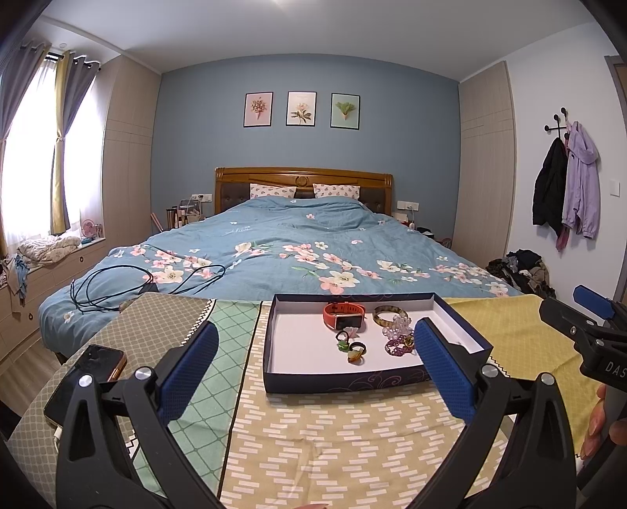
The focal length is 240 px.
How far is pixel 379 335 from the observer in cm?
34.2

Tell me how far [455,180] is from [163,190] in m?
3.42

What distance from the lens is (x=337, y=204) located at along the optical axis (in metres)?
2.06

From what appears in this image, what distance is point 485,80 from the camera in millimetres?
1521

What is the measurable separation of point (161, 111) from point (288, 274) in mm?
2903

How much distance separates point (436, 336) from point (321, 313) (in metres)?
0.32

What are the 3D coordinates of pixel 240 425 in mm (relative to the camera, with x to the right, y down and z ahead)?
(-72, 165, 178)

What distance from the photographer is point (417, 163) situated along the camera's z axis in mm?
2342

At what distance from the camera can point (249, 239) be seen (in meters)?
1.03

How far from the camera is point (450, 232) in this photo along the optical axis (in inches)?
100.86

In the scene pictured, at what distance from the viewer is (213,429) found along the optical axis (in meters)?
0.17

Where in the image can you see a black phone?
(98,363)

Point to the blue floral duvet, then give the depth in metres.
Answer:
(294, 250), 0.872 metres

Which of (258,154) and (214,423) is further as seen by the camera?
(258,154)

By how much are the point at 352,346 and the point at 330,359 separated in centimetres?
4.2

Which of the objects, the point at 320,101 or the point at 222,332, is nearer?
the point at 222,332

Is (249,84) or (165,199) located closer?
(249,84)

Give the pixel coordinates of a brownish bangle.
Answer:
[389,314]

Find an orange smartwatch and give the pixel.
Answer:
[345, 314]

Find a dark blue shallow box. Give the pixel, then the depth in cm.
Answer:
[345, 382], 22.8 cm

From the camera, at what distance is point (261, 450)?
6.07 inches

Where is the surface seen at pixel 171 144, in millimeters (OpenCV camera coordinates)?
(-1668, -1254, 2233)

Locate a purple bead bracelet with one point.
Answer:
(398,346)
